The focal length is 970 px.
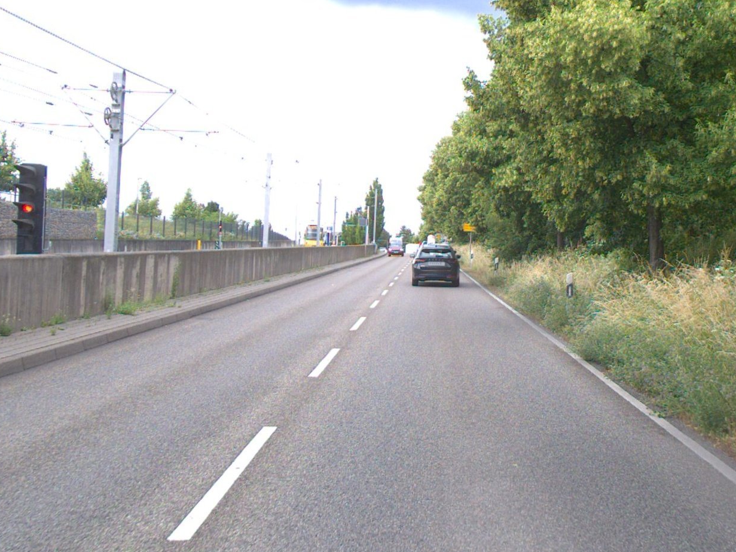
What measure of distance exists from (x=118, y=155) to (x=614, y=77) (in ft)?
69.4

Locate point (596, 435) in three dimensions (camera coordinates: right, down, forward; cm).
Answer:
(186, 123, 778)

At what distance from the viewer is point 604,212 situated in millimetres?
18996

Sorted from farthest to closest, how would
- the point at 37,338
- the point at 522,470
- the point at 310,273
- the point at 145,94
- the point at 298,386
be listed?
1. the point at 310,273
2. the point at 145,94
3. the point at 37,338
4. the point at 298,386
5. the point at 522,470

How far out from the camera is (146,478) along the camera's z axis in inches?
258

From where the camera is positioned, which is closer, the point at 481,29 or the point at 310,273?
the point at 481,29

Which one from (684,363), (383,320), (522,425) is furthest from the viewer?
(383,320)

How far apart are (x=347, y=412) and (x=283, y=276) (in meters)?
29.1

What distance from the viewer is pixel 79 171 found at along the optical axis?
68.3 m

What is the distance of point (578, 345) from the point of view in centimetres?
1328

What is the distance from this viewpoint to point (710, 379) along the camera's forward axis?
8.76 metres

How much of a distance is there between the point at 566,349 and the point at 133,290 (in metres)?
8.91

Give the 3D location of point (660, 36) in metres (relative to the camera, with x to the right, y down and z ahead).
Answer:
(4.93, -3.84, 15.81)

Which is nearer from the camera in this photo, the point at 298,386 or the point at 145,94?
the point at 298,386

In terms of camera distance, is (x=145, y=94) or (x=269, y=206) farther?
(x=269, y=206)

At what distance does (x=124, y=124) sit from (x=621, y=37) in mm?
22122

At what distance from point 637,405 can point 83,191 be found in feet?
204

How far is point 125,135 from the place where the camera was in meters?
32.8

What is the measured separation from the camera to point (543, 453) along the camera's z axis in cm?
720

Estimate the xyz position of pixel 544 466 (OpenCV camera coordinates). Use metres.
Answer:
(1.25, 1.27, 6.76)

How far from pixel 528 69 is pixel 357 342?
6.54m

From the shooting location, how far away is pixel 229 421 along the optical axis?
857cm

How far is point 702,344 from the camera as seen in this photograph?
10276mm
